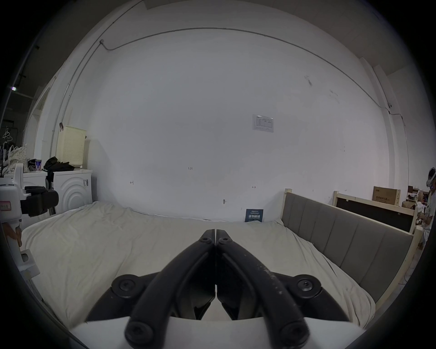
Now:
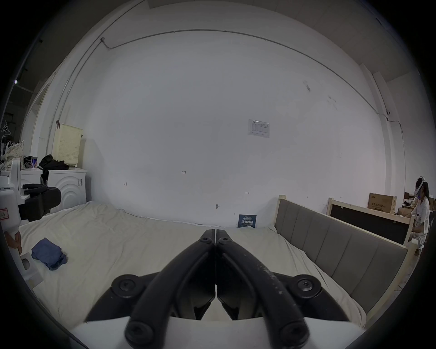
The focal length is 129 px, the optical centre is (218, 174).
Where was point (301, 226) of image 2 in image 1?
[309, 218]
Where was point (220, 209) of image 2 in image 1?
[227, 204]
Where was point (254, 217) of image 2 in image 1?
[261, 211]
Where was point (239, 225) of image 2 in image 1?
[246, 220]
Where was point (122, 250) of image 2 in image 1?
[132, 247]
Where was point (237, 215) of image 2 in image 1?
[244, 209]
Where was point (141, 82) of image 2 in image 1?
[143, 81]
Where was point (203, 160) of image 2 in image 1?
[209, 156]
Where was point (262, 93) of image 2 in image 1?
[265, 89]
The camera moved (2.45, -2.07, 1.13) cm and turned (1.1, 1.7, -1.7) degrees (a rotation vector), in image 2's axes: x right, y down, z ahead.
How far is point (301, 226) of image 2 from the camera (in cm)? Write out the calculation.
Match in image 1: (309, 218)
Lens distortion: too large to triangulate
Depth ≈ 71.1 cm
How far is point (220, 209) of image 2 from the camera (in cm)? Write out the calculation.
Match in image 1: (227, 204)
Lens distortion: small
Without the rotation = (227, 204) rotated by (-1.1, -1.7, 1.7) degrees = (222, 207)
Shift in x = 222 − 220 = 2 px, too small to triangulate
Depth ≈ 118.9 cm
